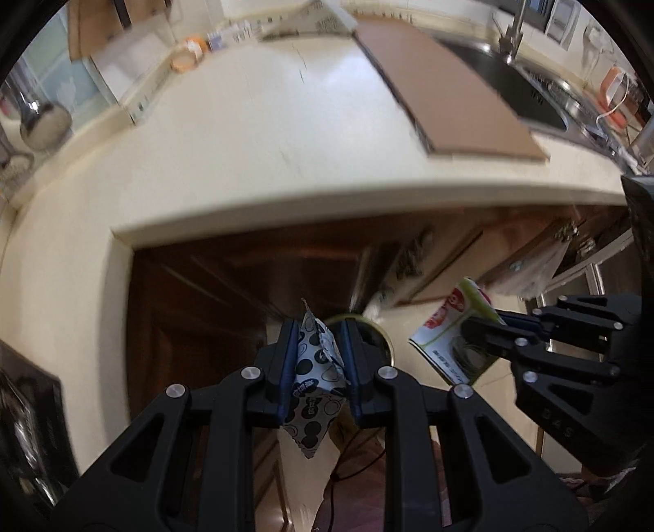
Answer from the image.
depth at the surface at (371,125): 20 cm
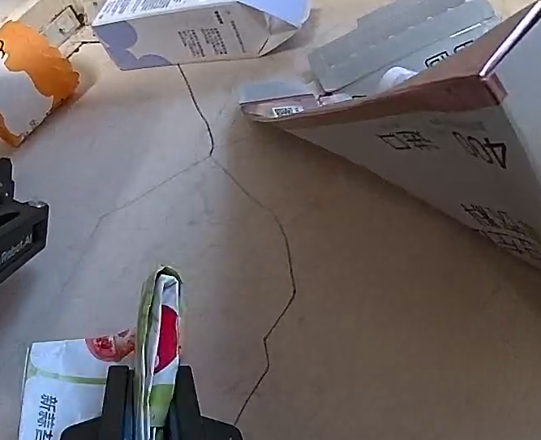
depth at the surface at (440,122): 10 cm
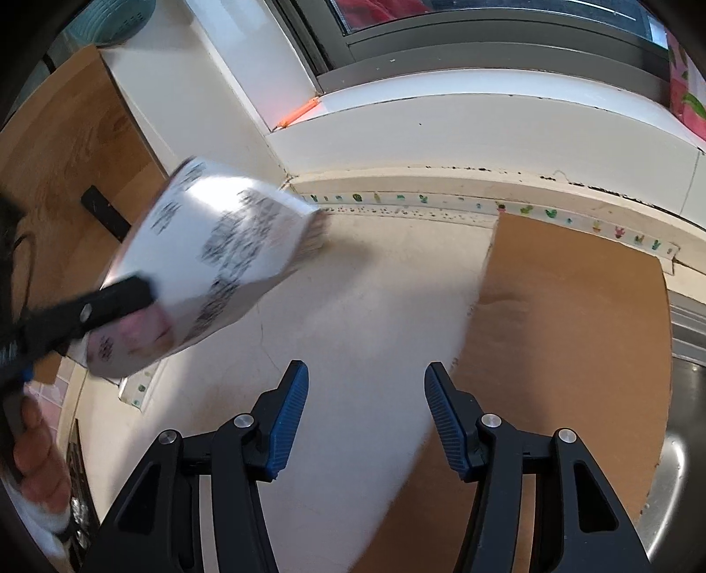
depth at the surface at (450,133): 18 cm
